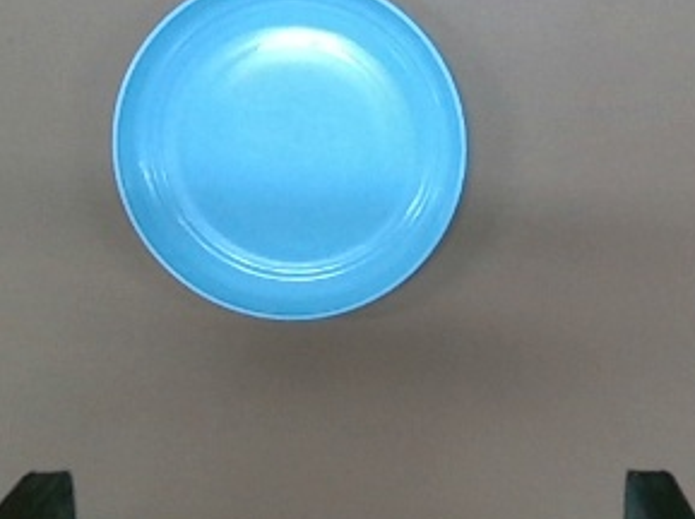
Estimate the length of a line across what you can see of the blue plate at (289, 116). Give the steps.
Physical span ≈ 19.7 cm
Edge pixels: (114, 145), (465, 145)
Apparent span = 465 - 114 = 351 px
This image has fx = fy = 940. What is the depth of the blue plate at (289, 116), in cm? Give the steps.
Distance = focal length · physical span / apparent span = 940 · 19.7 / 351 = 52.8 cm
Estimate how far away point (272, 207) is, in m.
0.543
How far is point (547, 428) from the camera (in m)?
0.568
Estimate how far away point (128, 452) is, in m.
0.568
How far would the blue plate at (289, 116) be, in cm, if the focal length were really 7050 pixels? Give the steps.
Distance = focal length · physical span / apparent span = 7050 · 19.7 / 351 = 395.7 cm
